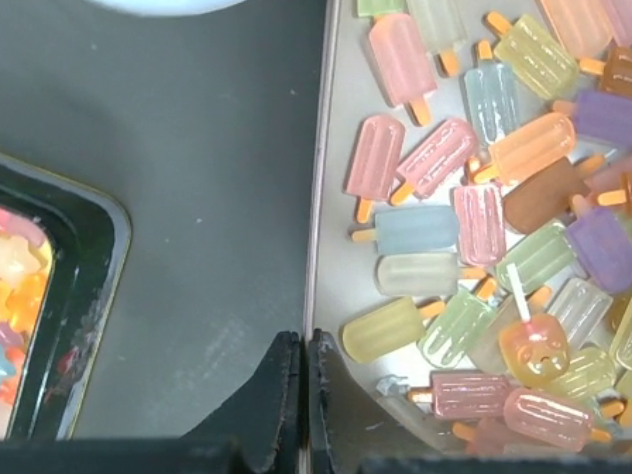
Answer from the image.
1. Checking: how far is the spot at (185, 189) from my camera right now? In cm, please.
20.4 centimeters
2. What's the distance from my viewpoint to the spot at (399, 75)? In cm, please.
18.3 centimeters
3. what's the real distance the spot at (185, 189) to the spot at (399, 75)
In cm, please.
8.6 centimeters
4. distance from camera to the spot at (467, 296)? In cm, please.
18.9 centimeters
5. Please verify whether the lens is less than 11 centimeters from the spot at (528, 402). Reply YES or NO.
NO
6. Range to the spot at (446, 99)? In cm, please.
18.4 centimeters
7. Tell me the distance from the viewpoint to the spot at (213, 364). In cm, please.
21.4 centimeters
